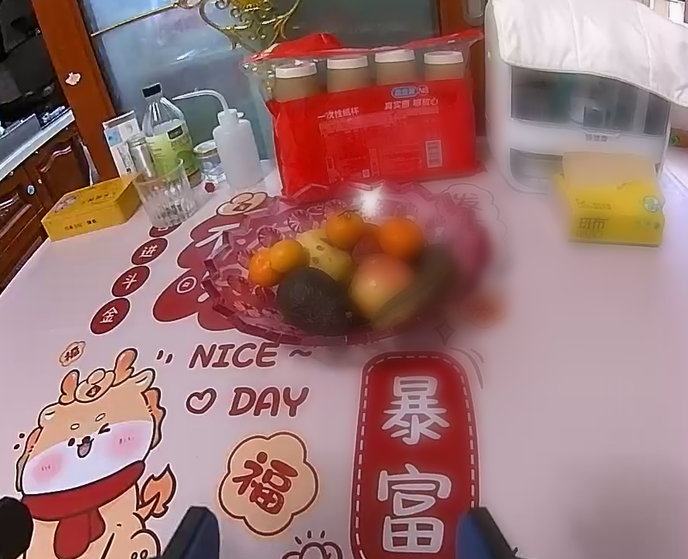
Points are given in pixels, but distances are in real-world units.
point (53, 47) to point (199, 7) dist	0.290 meters
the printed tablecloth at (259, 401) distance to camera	0.405 meters
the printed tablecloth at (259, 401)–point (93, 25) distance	0.774 meters
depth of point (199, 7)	0.694 meters
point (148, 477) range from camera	0.353 meters
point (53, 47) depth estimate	0.697 meters
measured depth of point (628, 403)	0.350 meters
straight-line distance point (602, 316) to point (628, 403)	0.111 meters
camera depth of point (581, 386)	0.372 meters
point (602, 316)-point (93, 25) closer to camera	point (602, 316)
